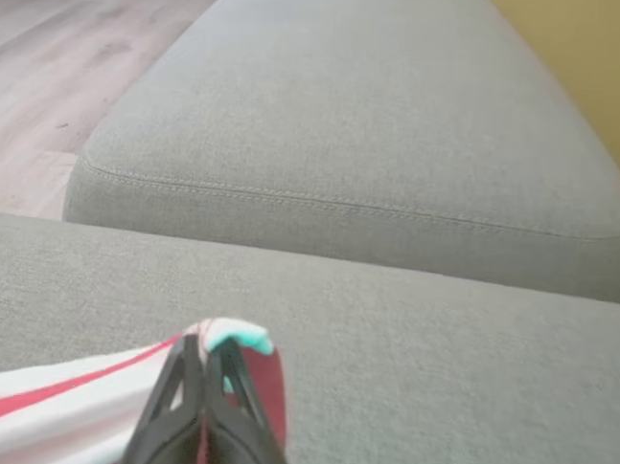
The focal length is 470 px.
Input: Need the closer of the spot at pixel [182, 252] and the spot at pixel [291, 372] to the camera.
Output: spot at pixel [291, 372]
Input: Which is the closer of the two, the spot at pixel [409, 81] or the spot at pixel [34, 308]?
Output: spot at pixel [34, 308]
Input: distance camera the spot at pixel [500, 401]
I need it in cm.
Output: 22.6
